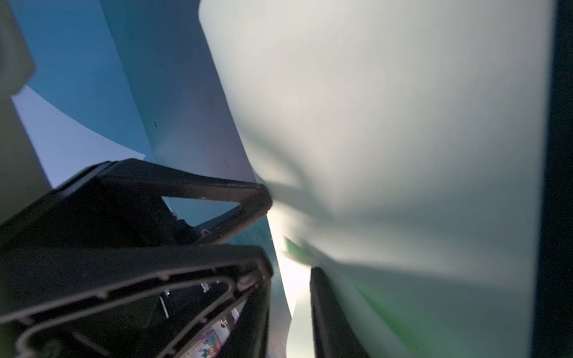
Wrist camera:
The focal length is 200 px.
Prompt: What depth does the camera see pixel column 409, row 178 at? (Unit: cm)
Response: ~4.8 cm

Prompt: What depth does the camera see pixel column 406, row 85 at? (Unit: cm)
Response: ~4.3 cm

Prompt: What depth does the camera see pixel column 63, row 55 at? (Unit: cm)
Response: ~42.0 cm

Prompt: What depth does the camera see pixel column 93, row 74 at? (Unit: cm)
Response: ~45.3 cm

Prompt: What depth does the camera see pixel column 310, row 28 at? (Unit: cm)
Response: ~4.9 cm

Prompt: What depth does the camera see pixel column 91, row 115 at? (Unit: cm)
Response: ~47.1 cm

